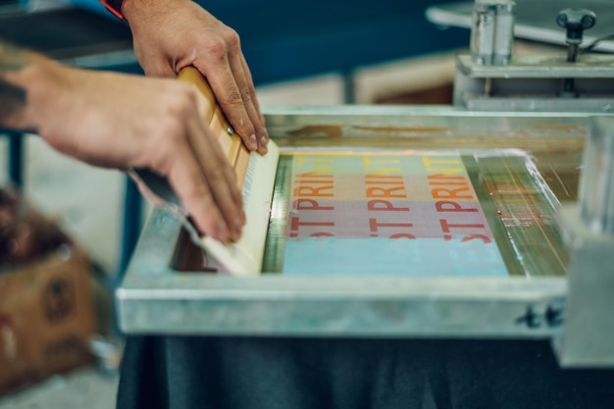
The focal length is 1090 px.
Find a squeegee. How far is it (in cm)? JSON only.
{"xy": [248, 182], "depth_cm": 122.9}
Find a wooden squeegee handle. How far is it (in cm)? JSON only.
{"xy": [219, 124], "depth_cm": 125.0}
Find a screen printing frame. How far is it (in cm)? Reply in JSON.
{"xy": [351, 294], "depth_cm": 97.4}
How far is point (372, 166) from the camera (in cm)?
133.1
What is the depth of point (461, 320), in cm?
98.0
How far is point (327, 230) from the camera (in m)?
1.171
